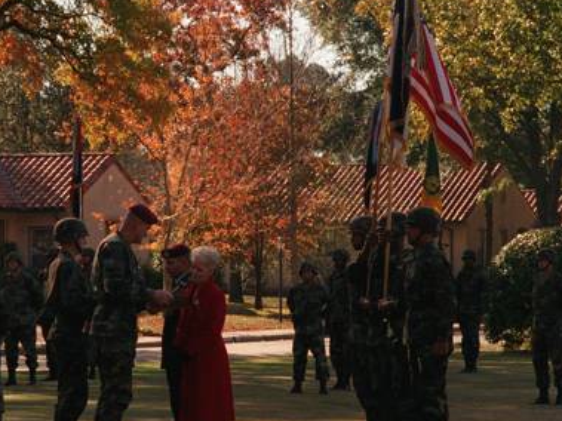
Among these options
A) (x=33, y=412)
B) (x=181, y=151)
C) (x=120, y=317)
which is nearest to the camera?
(x=120, y=317)

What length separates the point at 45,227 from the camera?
199 ft

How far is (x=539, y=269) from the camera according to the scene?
74.8 feet

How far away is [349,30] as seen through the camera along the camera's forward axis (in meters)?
69.8

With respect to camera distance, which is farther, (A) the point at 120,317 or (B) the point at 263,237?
(B) the point at 263,237

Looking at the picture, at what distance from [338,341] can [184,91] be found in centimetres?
2888

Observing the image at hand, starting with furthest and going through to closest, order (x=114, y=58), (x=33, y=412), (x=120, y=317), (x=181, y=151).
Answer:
(x=181, y=151)
(x=114, y=58)
(x=33, y=412)
(x=120, y=317)

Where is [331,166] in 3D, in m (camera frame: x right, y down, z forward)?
(1.66, -1.45, 61.28)

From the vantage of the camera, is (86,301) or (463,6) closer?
(86,301)

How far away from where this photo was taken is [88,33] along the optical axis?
39111 millimetres

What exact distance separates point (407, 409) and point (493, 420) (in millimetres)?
5194

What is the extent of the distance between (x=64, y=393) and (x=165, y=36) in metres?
26.1

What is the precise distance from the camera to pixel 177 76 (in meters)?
56.0

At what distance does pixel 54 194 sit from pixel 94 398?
38496 mm

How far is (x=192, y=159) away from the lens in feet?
179

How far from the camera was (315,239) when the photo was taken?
60745mm

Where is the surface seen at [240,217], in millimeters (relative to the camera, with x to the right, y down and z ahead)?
(-1206, 201, 55746)

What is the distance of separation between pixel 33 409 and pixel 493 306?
16.7m

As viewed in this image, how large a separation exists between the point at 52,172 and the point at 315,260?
11.0m

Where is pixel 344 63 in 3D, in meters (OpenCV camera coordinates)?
(2.42, -5.60, 70.44)

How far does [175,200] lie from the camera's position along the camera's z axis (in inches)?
2138

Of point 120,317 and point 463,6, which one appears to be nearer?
point 120,317

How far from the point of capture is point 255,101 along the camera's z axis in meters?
56.8
